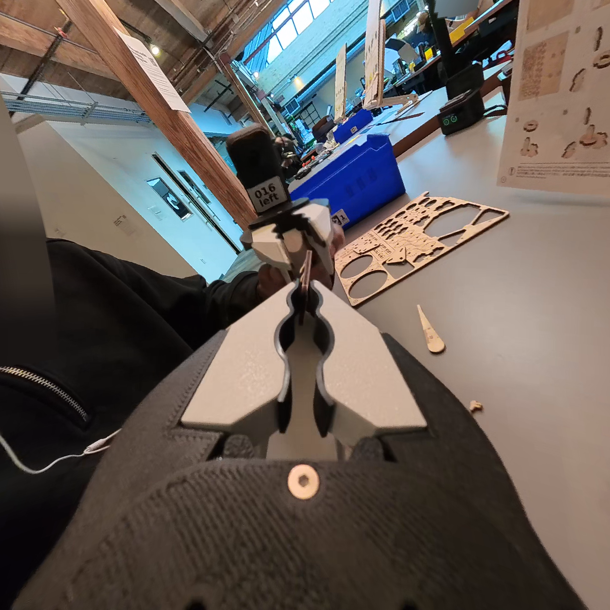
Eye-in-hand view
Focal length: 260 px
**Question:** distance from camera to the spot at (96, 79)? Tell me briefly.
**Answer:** The spot at (96, 79) sits 12.4 ft from the camera.

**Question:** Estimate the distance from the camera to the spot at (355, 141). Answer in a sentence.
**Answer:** Relative to the camera, the spot at (355, 141) sits at a depth of 4.3 ft.

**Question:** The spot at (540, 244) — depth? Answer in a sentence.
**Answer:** The spot at (540, 244) has a depth from the camera of 0.7 ft.

